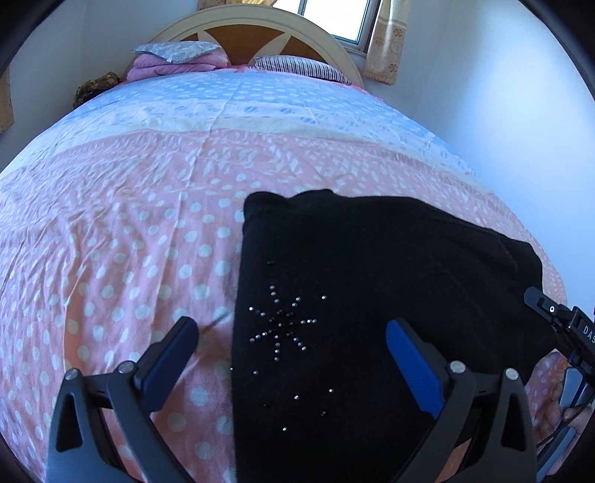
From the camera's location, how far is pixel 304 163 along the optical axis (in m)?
0.242

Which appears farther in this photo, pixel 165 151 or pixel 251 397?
pixel 165 151

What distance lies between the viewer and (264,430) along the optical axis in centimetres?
7.5

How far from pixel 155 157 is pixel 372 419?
0.307 m

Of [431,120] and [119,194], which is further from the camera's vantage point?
[431,120]

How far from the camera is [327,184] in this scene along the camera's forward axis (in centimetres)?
21.6

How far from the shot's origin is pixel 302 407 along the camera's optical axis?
8.1cm

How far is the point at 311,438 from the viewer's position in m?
0.073

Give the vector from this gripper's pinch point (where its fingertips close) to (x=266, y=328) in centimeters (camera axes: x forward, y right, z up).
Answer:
(-3.0, -1.1, 0.0)

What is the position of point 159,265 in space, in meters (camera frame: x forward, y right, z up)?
(0.130, -0.085, -0.008)

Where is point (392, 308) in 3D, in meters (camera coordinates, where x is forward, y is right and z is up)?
(0.110, 0.054, -0.029)

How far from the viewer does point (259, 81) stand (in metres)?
0.645

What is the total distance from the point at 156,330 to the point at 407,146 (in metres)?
0.535

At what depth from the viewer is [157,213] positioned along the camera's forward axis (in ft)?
0.528

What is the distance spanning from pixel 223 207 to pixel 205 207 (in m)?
0.015

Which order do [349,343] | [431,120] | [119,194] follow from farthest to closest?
1. [431,120]
2. [119,194]
3. [349,343]

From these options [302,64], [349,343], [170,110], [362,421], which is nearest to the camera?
[362,421]

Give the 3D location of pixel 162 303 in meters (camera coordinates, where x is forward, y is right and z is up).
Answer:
(0.114, -0.074, -0.029)

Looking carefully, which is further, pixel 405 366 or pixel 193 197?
pixel 193 197

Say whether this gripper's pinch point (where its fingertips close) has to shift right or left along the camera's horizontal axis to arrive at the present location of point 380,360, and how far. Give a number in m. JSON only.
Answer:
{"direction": "right", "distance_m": 0.044}

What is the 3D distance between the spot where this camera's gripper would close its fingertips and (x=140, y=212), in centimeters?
14.7

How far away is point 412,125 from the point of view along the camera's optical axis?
24.35 inches

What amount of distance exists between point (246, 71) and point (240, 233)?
113.7 cm

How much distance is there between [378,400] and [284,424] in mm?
44

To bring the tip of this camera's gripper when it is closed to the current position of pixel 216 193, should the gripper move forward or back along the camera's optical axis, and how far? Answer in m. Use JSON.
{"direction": "forward", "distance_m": 0.055}

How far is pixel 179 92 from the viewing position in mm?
457

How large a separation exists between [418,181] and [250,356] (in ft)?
1.014
